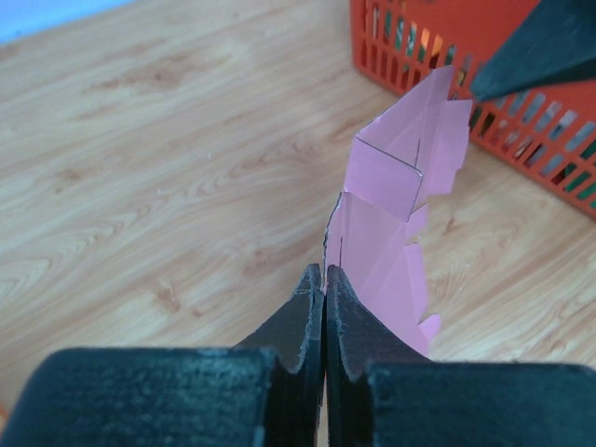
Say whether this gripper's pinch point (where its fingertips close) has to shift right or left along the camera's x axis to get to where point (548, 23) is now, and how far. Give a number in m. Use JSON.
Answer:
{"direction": "right", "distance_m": 0.116}

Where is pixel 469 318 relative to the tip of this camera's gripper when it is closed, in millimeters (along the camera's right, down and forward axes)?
(148, 68, 209)

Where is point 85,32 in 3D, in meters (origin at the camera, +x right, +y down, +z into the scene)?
(-0.277, -0.250, 0.545)

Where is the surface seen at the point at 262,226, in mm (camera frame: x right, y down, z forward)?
(-35, 3, 407)

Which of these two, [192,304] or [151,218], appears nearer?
[192,304]

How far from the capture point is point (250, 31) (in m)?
0.542

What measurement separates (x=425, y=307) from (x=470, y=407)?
0.353m

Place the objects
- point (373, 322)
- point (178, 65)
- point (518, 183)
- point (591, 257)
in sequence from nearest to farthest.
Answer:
point (373, 322)
point (591, 257)
point (518, 183)
point (178, 65)

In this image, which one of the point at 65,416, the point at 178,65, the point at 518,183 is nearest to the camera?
the point at 65,416

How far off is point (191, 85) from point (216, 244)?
0.217 metres

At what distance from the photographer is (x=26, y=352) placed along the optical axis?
14.06 inches

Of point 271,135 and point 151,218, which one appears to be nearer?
point 151,218

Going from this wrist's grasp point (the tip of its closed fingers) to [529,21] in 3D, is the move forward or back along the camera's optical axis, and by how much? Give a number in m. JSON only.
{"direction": "forward", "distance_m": 0.052}

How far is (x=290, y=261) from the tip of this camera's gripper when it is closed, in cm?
24.1

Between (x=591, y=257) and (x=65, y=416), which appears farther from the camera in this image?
(x=591, y=257)

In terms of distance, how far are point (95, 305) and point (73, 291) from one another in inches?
1.07

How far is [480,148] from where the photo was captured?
44.5cm

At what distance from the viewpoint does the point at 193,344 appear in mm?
356

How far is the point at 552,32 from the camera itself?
18.9cm

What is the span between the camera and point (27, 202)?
426 mm

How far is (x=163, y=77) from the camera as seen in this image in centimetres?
50.4

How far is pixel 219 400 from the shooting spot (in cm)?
3.1

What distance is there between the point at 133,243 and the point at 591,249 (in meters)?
0.458

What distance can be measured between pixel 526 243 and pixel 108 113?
1.578ft

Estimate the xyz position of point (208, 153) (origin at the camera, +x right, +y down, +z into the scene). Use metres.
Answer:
(-0.098, -0.077, 0.450)

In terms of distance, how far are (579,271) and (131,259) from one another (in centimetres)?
43.7

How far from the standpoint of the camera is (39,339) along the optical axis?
0.362 metres
